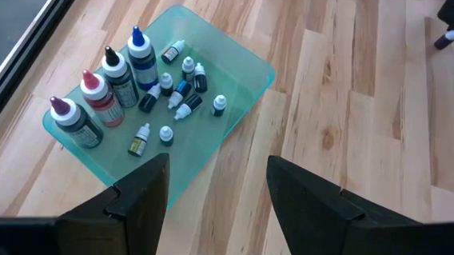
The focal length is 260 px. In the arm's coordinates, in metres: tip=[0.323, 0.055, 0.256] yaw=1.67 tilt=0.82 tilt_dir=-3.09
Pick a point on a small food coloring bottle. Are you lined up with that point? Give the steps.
Small food coloring bottle: at (140, 140)
Spot straight below the gripper: (198, 227)
Offset right in the image ≈ -0.080 m
Offset up in the image ≈ 0.108 m
Image right, in the arm's axes = (cos(yaw), sin(yaw)) = (cos(1.67), sin(1.67)) = (-0.099, 0.995)
Image up, in the arm's axes = (-sin(yaw), cos(yaw)) = (-0.995, -0.099)
Move = offset right · image right + offset up · image up = -0.080 · (-0.099, 0.995) + 0.108 · (-0.995, -0.099) = (-0.100, -0.090) m
New position = tip + move = (0.323, 0.055) + (-0.100, -0.090) = (0.223, -0.035) m
Length of the move = √((-0.100)² + (-0.090)²) = 0.135 m
Lined up (within 0.02 m)? 0.135 ≥ 0.02, so no
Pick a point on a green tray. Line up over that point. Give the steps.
Green tray: at (240, 73)
Spot straight below the gripper: (198, 227)
Offset right in the image ≈ 0.066 m
Offset up in the image ≈ 0.227 m
Image right, in the arm's axes = (cos(yaw), sin(yaw)) = (cos(1.67), sin(1.67)) = (-0.099, 0.995)
Image up, in the arm's axes = (-sin(yaw), cos(yaw)) = (-0.995, -0.099)
Move = offset right · image right + offset up · image up = 0.066 · (-0.099, 0.995) + 0.227 · (-0.995, -0.099) = (-0.232, 0.043) m
New position = tip + move = (0.323, 0.055) + (-0.232, 0.043) = (0.091, 0.098) m
Length of the move = √((-0.232)² + 0.043²) = 0.236 m
Lined up to begin with (within 0.02 m)? 0.236 ≥ 0.02, so no
